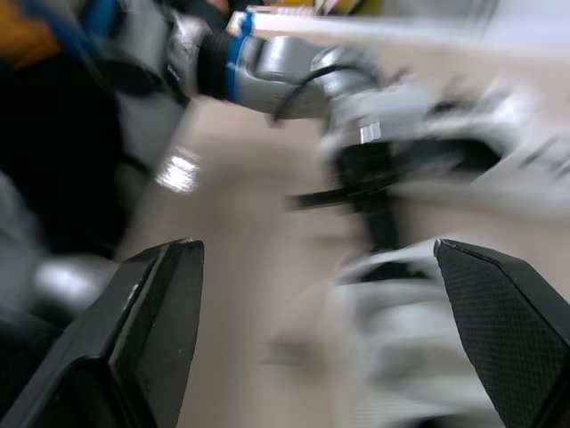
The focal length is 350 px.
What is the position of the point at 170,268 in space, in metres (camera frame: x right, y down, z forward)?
(-0.025, 0.011, 0.075)

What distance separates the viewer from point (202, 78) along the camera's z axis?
0.30m

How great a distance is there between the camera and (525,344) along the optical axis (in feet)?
0.22

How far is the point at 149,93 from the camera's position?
1.059ft

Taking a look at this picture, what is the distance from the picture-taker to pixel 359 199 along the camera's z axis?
0.835ft

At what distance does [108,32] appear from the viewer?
28.1 centimetres

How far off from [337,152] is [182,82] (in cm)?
15.6

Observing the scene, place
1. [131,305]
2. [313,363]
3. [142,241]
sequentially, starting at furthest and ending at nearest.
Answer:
[142,241] → [313,363] → [131,305]

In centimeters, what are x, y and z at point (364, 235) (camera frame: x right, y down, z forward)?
(5.7, 1.4, 25.2)

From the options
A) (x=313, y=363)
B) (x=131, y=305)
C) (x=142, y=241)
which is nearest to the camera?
(x=131, y=305)

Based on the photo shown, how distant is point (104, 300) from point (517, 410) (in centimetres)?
8.2

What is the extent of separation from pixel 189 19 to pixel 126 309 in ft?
1.00

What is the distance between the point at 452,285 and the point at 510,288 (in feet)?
0.08

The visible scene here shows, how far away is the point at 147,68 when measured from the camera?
29.6cm

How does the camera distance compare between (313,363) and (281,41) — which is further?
(281,41)

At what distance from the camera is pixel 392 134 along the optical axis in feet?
0.65

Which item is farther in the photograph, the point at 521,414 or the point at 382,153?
the point at 382,153

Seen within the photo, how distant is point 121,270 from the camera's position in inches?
2.84

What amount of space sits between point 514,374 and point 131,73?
0.33 m

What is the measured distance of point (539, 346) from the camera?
0.06 meters

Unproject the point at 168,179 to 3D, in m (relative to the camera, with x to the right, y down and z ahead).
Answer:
(-0.113, -0.035, 0.337)

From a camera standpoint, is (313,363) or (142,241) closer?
(313,363)

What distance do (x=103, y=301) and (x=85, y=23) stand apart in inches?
11.60
